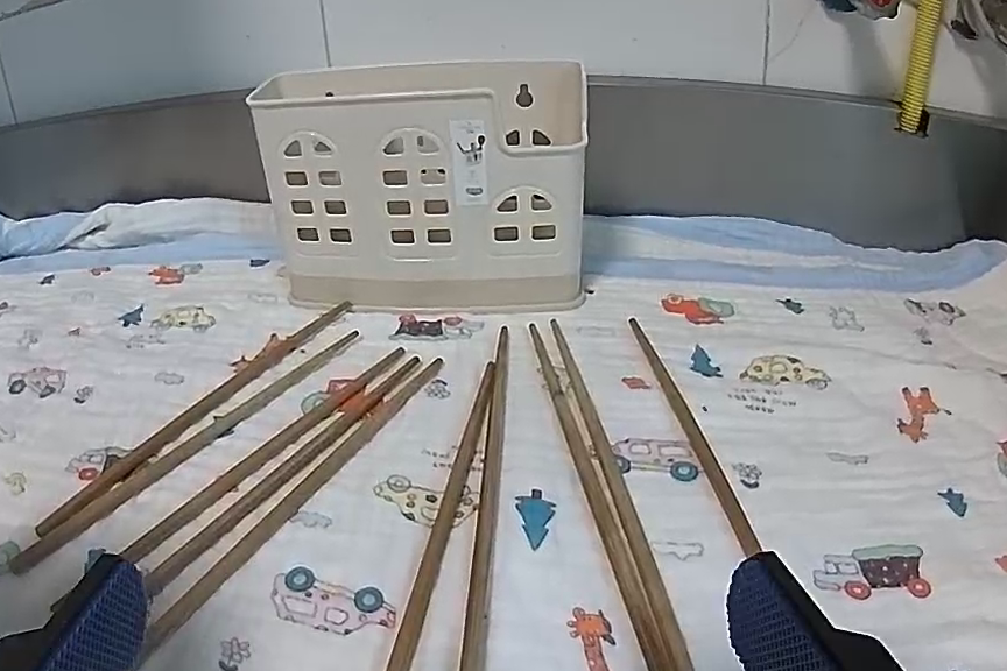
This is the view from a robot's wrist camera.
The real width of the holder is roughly 189 mm.
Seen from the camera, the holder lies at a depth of 404 mm.
